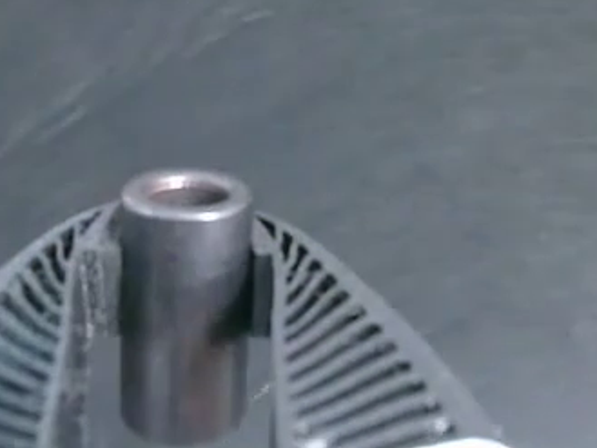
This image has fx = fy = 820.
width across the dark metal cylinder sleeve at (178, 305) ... 2cm
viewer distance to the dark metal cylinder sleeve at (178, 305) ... 12cm
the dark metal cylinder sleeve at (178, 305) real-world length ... 4cm
